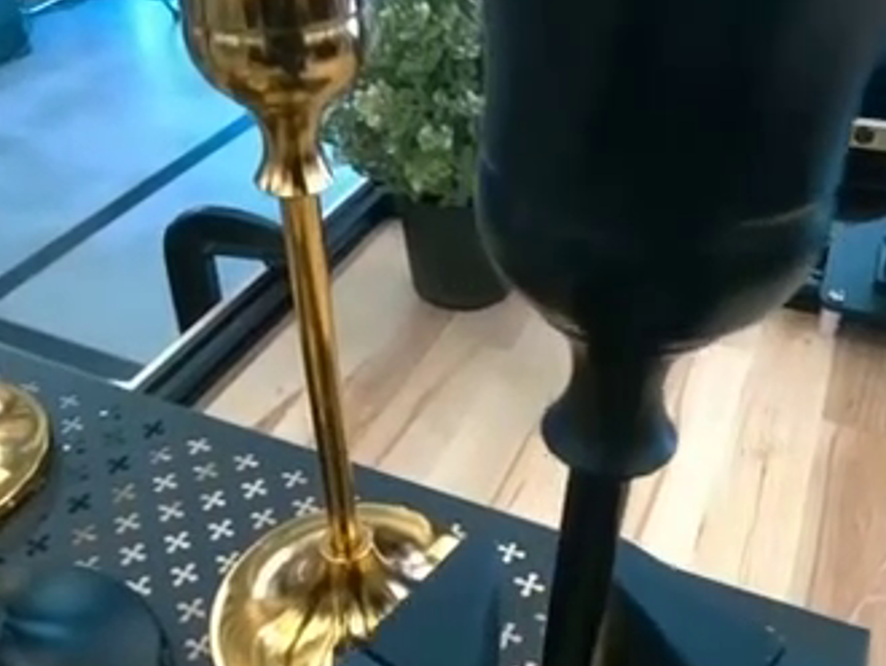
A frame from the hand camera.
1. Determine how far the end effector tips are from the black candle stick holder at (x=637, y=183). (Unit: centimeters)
6.4 cm.
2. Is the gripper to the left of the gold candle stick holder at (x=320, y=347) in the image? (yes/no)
No.
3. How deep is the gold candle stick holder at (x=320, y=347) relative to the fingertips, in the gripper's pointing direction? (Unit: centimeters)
5.3 cm.
